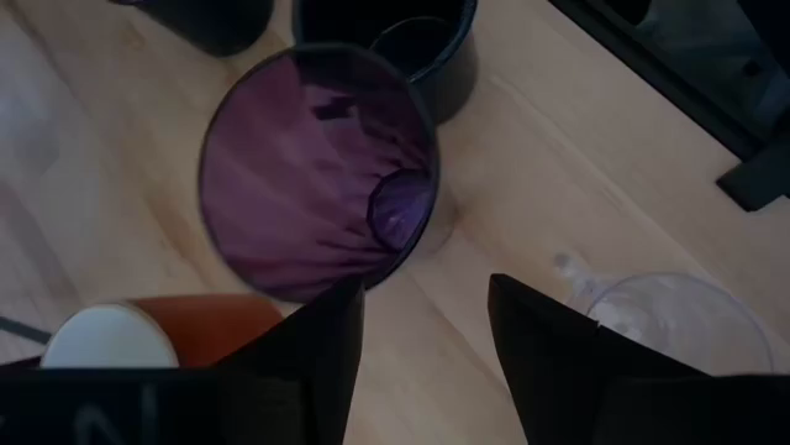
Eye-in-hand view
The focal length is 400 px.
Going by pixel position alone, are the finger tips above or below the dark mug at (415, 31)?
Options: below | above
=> below
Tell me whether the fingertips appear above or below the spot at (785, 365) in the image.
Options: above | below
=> above
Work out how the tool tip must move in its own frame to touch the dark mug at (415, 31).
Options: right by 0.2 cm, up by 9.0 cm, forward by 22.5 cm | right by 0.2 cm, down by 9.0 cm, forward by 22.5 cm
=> right by 0.2 cm, up by 9.0 cm, forward by 22.5 cm
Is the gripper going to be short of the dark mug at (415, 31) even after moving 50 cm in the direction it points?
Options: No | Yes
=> No
